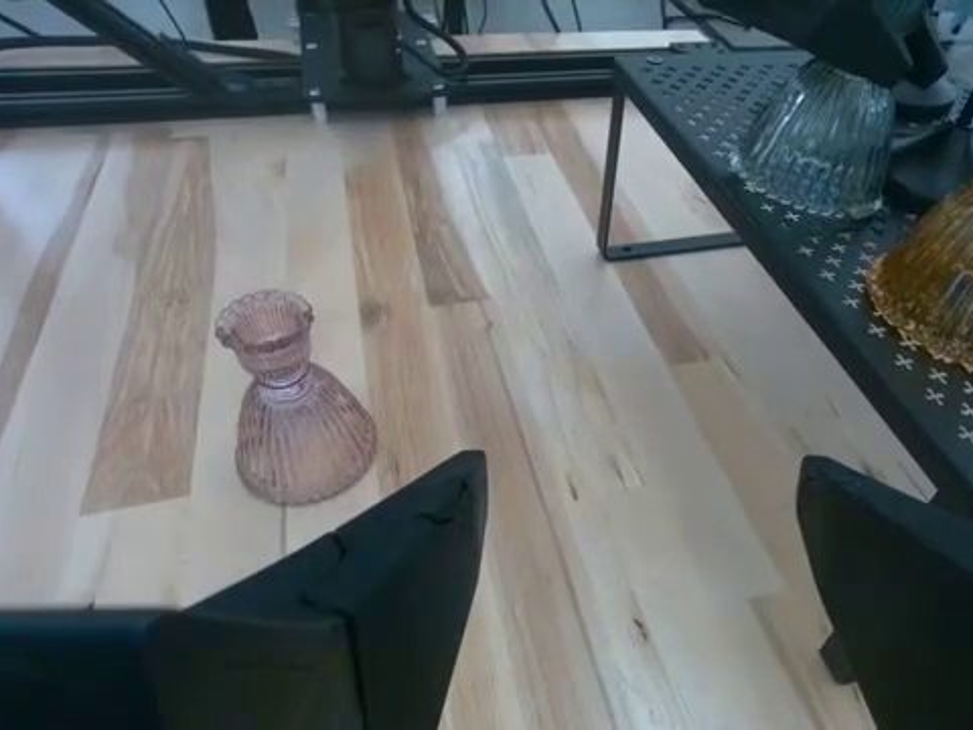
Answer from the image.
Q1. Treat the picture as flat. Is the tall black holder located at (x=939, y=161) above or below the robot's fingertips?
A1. above

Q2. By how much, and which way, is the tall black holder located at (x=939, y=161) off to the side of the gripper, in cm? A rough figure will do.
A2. right 15

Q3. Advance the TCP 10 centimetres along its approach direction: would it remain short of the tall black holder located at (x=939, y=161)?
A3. yep

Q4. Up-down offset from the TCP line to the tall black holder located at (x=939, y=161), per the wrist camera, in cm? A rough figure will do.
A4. up 4

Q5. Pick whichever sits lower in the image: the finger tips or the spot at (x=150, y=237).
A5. the finger tips

